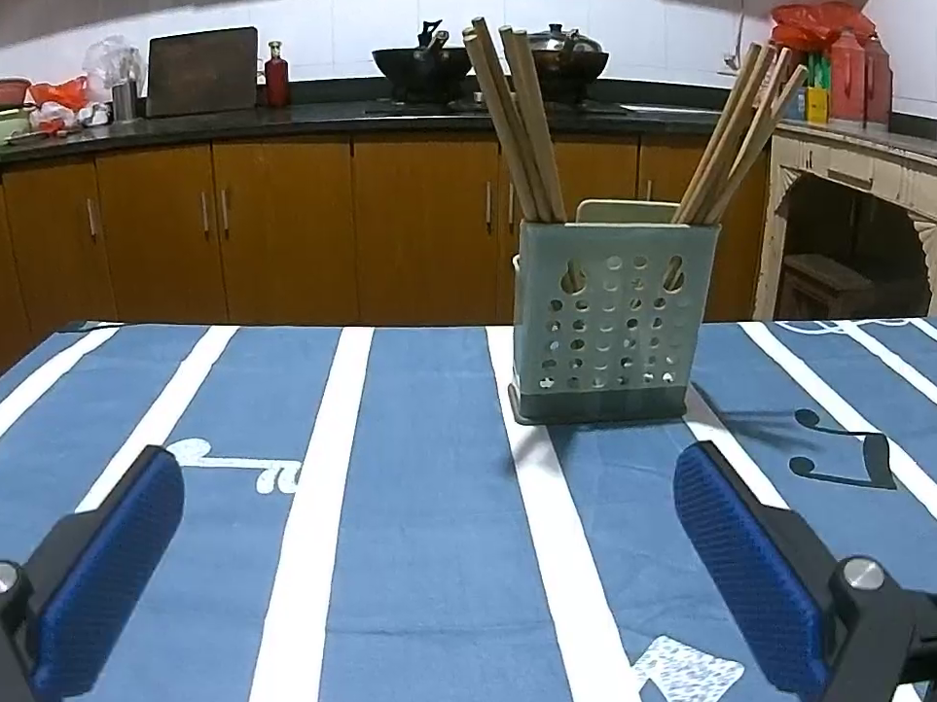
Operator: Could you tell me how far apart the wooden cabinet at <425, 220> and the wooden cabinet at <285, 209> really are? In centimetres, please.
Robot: 37.9 cm
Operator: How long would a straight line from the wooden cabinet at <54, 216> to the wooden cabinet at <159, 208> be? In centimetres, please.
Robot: 38.4 cm
